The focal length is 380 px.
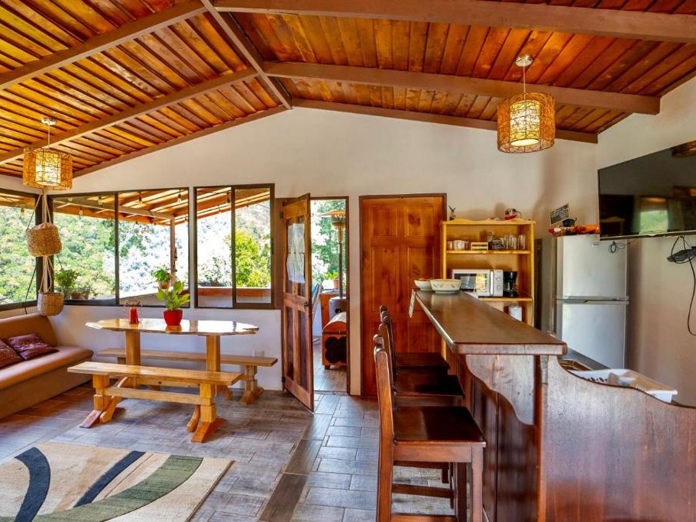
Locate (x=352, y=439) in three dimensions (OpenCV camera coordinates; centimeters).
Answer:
(3, 155, 333)

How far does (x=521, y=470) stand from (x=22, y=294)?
5.90m

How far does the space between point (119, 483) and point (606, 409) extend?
2966mm

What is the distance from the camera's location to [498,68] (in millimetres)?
2991

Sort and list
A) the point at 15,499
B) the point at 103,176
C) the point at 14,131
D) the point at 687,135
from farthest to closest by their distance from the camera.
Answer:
the point at 103,176 → the point at 14,131 → the point at 687,135 → the point at 15,499

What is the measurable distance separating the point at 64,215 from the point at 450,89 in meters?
5.09

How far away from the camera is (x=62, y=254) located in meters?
4.98

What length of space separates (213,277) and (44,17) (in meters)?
2.89

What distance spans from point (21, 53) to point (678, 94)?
15.8 ft

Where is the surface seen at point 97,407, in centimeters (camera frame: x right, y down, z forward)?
(-243, 142, 360)

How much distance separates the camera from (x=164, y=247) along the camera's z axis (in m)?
4.83

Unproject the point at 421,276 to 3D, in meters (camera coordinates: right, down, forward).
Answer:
(0.81, 0.17, 4.30)

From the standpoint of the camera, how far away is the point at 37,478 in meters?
2.62

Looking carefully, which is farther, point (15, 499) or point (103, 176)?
point (103, 176)

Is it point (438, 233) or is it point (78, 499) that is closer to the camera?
point (78, 499)

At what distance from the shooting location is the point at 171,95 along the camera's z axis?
3692 millimetres

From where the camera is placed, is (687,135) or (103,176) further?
(103,176)

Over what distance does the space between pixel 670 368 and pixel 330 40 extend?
3.65 m

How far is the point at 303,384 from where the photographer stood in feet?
13.3

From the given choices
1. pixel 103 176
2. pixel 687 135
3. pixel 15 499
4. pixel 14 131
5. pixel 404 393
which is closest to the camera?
pixel 404 393

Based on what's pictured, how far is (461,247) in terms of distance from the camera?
3977 millimetres

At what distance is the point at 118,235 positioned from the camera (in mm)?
4872

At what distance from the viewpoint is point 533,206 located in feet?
13.6
